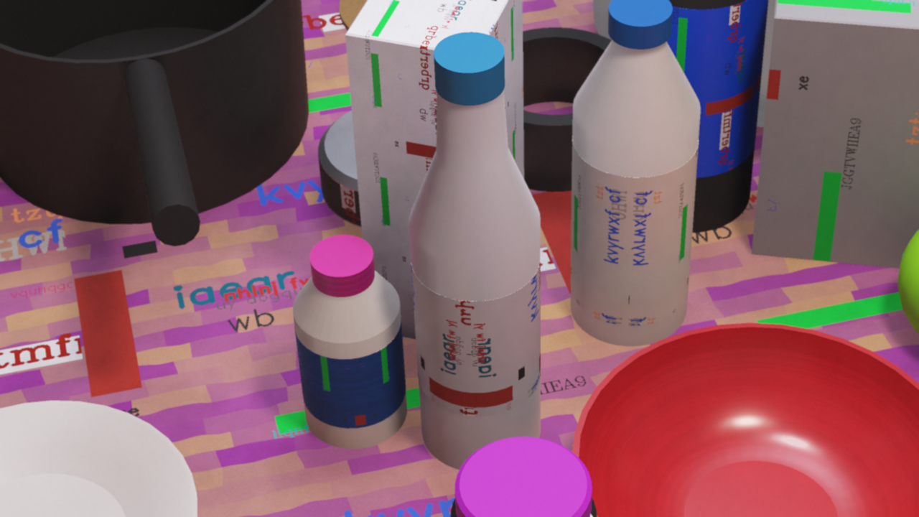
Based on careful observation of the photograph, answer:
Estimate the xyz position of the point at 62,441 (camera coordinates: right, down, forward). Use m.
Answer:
(-0.197, 0.091, 0.941)

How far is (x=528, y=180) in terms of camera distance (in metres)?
1.091

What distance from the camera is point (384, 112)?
907mm

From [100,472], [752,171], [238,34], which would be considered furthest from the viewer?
[752,171]

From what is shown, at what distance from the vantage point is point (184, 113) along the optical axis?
1.038m

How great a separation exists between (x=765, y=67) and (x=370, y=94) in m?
0.356

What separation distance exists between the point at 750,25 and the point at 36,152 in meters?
0.401

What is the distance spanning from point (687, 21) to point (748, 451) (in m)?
0.220

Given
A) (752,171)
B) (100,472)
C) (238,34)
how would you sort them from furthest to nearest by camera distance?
(752,171), (238,34), (100,472)

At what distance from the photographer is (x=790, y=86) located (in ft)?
3.175

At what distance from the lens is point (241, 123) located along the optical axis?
3.498 ft

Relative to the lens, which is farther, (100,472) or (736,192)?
(736,192)

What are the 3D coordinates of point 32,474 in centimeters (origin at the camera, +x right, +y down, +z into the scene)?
(-21.0, 10.7, 93.5)

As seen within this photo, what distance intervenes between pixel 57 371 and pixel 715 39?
38.4 centimetres

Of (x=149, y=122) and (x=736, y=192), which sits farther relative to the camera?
(x=736, y=192)

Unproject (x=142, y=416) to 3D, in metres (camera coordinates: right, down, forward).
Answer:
(-0.162, 0.080, 0.968)

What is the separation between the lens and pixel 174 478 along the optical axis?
0.913 metres

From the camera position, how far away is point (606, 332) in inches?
39.12

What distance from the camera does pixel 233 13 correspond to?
1201 mm

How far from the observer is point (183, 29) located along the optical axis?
4.001ft

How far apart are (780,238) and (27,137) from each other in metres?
0.420

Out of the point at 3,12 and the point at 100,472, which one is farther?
the point at 3,12

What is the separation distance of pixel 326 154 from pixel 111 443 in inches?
8.73
